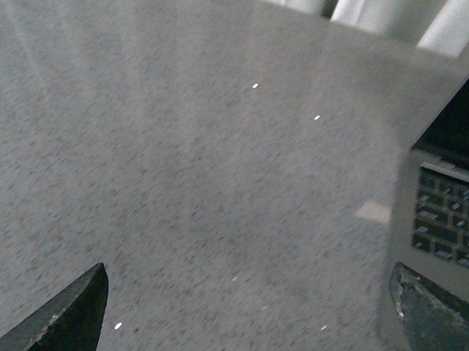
The laptop lid is located 0.34 m from the end effector's fingertips.
